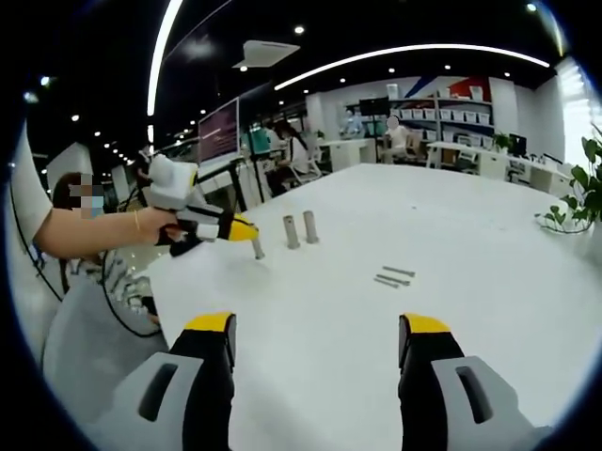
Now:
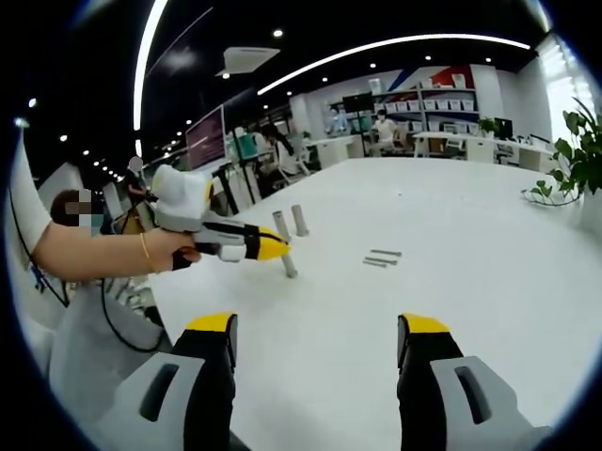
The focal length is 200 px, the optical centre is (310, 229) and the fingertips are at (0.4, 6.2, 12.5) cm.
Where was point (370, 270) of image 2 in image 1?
[382, 288]
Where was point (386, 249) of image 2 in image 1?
[398, 267]
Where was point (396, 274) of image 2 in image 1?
[408, 295]
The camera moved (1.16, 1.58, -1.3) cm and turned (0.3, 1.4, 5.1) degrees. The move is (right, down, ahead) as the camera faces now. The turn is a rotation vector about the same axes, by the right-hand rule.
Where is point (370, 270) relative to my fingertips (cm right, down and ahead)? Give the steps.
Match in image 1: (382, 288)
Lens distortion: too large to triangulate
Depth: about 27.8 cm
Right of the camera: about 8.7 cm
Down from the camera: about 5.9 cm
Offset = (right, down, depth) - fingertips = (8.7, 5.9, 27.8) - (0.4, 6.2, 12.5) = (8.3, -0.3, 15.3) cm
Would closing now pinch that exact spot? no
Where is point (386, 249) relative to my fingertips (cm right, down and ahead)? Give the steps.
Match in image 1: (398, 267)
Lens distortion: too large to triangulate
Depth: about 31.2 cm
Right of the camera: about 12.4 cm
Down from the camera: about 3.3 cm
Offset = (right, down, depth) - fingertips = (12.4, 3.3, 31.2) - (0.4, 6.2, 12.5) = (12.0, -2.9, 18.7) cm
Would closing now pinch that exact spot? no
